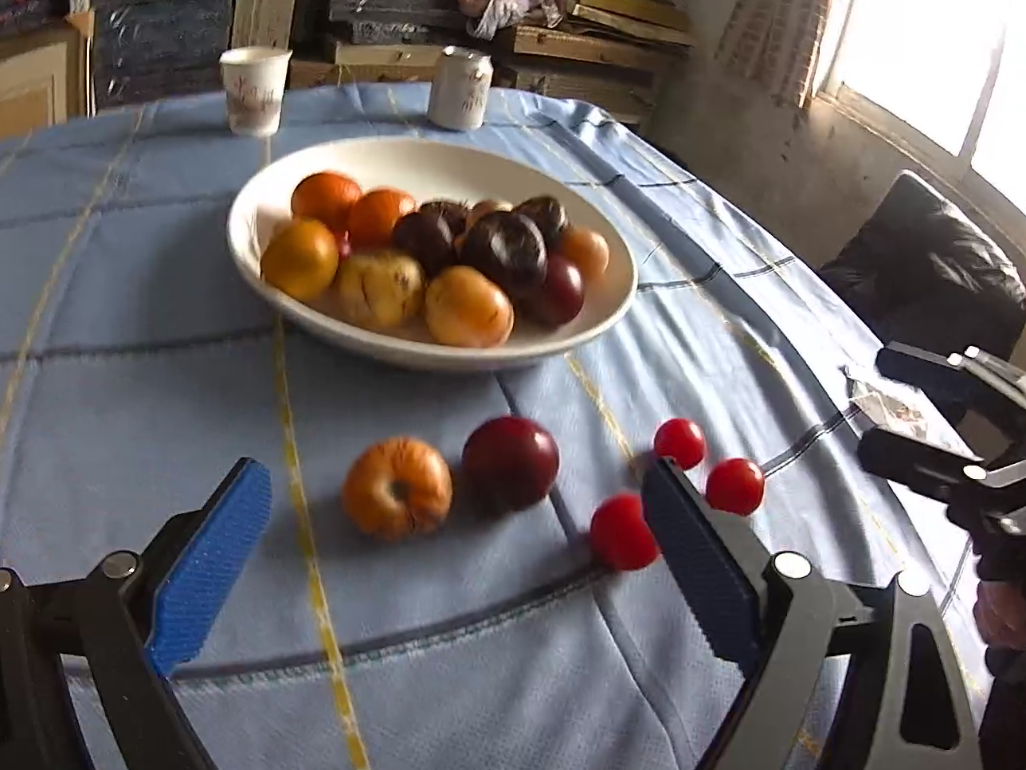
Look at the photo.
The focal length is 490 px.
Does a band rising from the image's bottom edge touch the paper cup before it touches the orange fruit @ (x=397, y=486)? No.
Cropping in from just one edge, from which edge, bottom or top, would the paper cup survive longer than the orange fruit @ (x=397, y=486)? Bottom.
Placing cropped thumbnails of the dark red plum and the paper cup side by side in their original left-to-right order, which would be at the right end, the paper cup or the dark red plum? The dark red plum.
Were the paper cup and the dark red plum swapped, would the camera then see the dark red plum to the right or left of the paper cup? Left.
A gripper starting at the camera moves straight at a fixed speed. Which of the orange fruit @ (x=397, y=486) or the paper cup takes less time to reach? The orange fruit.
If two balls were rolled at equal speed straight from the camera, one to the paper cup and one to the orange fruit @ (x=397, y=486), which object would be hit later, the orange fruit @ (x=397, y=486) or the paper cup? The paper cup.
